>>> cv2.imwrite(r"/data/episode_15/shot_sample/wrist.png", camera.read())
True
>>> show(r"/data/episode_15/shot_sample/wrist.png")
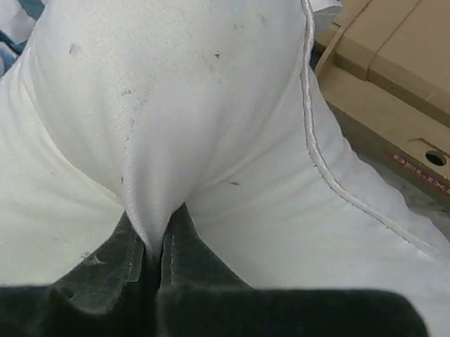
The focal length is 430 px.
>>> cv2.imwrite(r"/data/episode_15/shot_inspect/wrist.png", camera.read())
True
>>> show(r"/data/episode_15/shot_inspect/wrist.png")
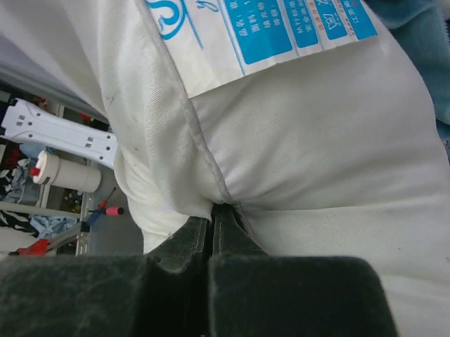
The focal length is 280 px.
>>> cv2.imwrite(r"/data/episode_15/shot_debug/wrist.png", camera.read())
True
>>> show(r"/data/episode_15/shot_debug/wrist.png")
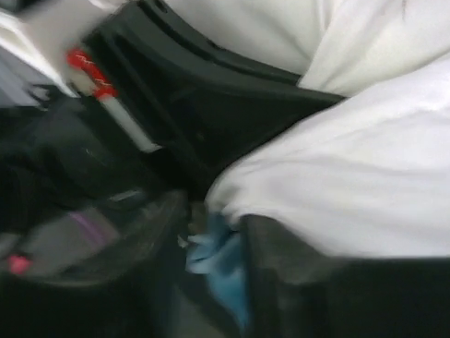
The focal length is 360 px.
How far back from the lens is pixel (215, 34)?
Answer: around 20.4 centimeters
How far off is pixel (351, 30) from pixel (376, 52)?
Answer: around 1.7 centimeters
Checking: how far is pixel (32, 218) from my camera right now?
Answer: around 17.8 centimeters
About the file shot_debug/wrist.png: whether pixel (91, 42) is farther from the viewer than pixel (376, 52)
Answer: no
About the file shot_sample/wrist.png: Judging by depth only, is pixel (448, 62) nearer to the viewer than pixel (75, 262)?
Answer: no
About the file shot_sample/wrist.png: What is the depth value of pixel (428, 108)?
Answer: around 30.9 centimeters
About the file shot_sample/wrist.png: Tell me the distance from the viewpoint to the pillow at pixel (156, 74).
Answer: around 12.5 centimeters
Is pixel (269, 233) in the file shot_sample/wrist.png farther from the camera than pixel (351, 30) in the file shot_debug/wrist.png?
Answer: yes
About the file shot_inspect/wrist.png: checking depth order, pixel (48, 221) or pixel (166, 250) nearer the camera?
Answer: pixel (166, 250)
